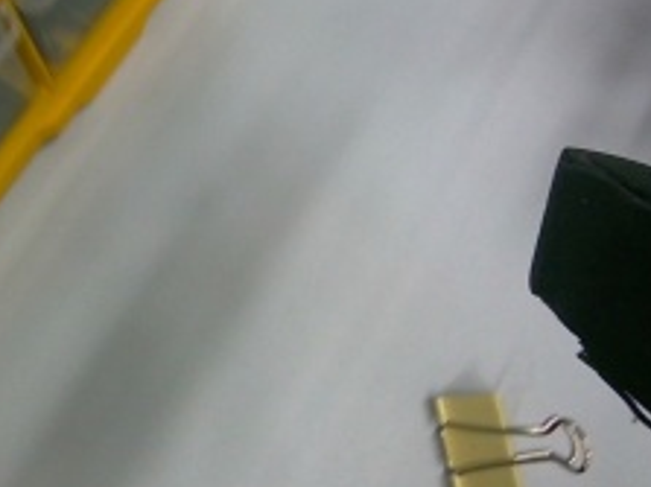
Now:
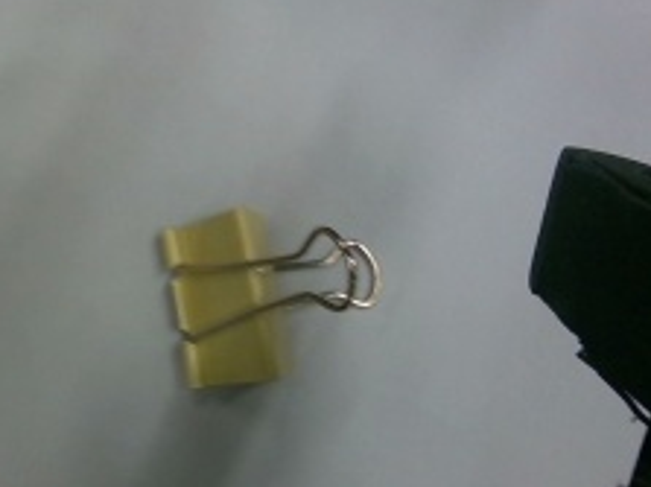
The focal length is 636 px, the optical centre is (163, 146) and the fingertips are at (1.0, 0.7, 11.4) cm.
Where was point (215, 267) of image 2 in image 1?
[475, 427]
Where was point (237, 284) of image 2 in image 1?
[494, 441]
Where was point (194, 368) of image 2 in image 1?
out of view
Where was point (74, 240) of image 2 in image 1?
[371, 394]
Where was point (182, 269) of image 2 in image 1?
[449, 424]
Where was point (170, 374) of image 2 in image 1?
out of view
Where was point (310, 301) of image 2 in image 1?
[554, 463]
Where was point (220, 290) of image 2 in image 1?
[479, 442]
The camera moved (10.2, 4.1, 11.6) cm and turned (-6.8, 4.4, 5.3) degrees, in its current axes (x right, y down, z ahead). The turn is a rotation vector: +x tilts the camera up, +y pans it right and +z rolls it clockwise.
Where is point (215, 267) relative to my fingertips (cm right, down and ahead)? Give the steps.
In image 1: (475, 427)
Lens distortion: small
Corrected for the turn = (475, 427) rotated by (6.8, -4.4, -5.3) degrees = (425, 308)
Disparity in x = 425 - 215 = 210 px
Pixels from centre = 425 - 163 = 262 px
Depth = (focal length * move right - pixels from centre * move ahead) / disparity = (636 * 10.2 - 262 * 11.6) / 210 = (6487.2 - 3039.2) / 210 = 3448 / 210 = 16.4 cm
Right of the camera = (x - centre x) * depth / focal length = (215 - 163) * 16.4 / 636 = 1.3 cm
Down from the camera = (y - centre y) * depth / focal length = (267 - 146) * 16.4 / 636 = 3.1 cm
Offset = (right, down, depth) - fingertips = (1.3, 3.1, 16.4) - (1.0, 0.7, 11.4) = (0.3, 2.4, 5.0) cm
Between the fingers? no
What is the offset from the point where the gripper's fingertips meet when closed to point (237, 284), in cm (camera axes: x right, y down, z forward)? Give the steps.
In image 1: (494, 441)
Lens distortion: small
Corrected for the turn = (494, 441) rotated by (6.8, -4.4, -5.3) degrees = (442, 318)
Disparity in x = 442 - 237 = 205 px
Pixels from centre = 442 - 163 = 279 px
Depth = (focal length * move right - pixels from centre * move ahead) / disparity = (636 * 10.2 - 279 * 11.6) / 205 = (6487.2 - 3236.4) / 205 = 3250.8 / 205 = 15.9 cm
Right of the camera = (x - centre x) * depth / focal length = (237 - 163) * 15.9 / 636 = 1.9 cm
Down from the camera = (y - centre y) * depth / focal length = (284 - 146) * 15.9 / 636 = 3.5 cm
Offset = (right, down, depth) - fingertips = (1.9, 3.5, 15.9) - (1.0, 0.7, 11.4) = (0.9, 2.8, 4.5) cm
Between the fingers? no
